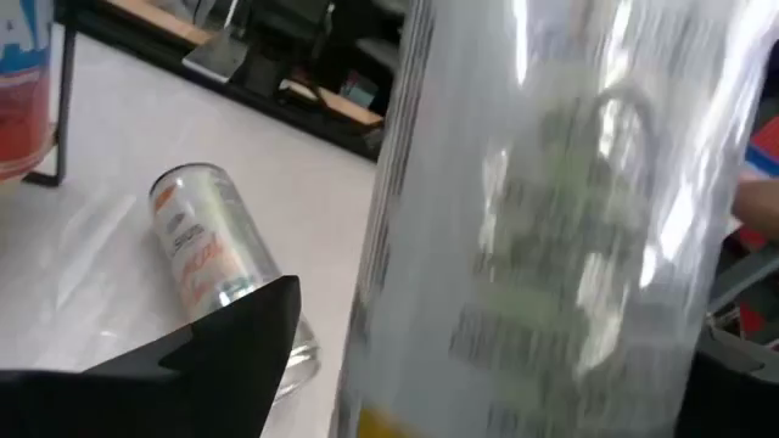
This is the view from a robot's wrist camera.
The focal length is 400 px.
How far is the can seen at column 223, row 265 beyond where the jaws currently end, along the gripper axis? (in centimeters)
9.7cm.
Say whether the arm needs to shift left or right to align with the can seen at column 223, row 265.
Left.
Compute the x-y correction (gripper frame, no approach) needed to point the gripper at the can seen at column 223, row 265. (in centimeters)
Left: 10.3cm, then down: 4.0cm.
